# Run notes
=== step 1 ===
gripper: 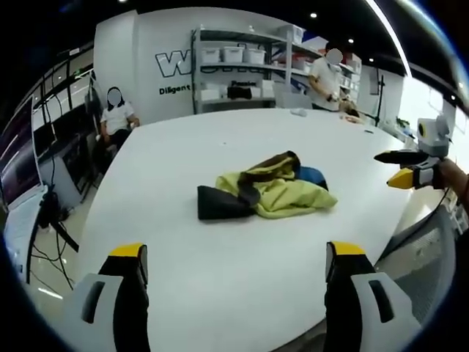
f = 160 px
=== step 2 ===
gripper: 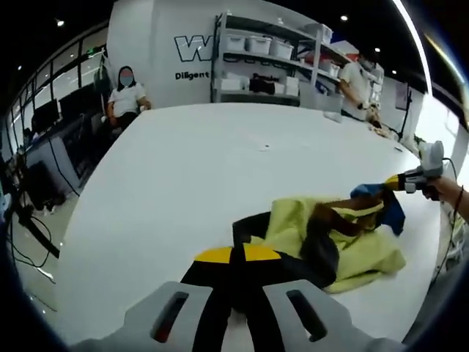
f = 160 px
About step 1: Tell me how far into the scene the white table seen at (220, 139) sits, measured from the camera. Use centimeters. Close to 62.0 centimeters.
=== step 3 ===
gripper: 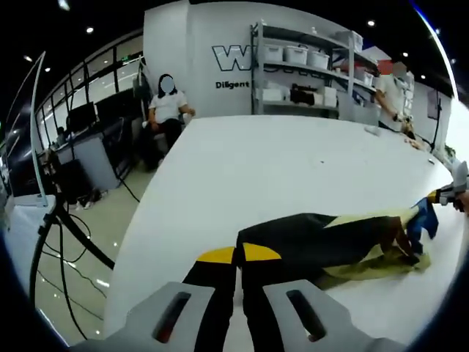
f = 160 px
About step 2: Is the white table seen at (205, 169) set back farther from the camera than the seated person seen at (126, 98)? no
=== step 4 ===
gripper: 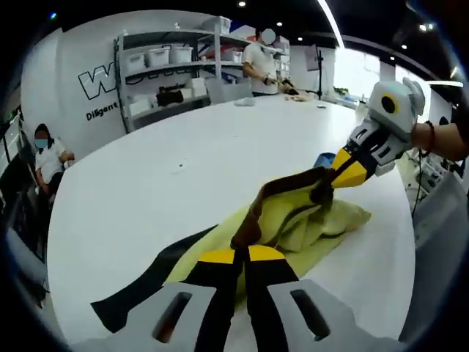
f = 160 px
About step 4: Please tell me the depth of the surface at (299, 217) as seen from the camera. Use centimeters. About 16.7 centimeters.
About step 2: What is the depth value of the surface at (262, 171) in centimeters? It's 32.4 centimeters away.
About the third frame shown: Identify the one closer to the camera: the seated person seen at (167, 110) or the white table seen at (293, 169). the white table
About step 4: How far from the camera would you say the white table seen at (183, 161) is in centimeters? 39.8 centimeters, roughly.
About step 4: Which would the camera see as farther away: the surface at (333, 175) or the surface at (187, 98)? That's the surface at (187, 98).
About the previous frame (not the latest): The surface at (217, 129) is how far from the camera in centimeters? Roughly 67.6 centimeters from the viewpoint.
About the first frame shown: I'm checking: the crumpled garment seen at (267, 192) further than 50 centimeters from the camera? no
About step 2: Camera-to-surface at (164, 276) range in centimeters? 14.1 centimeters, roughly.
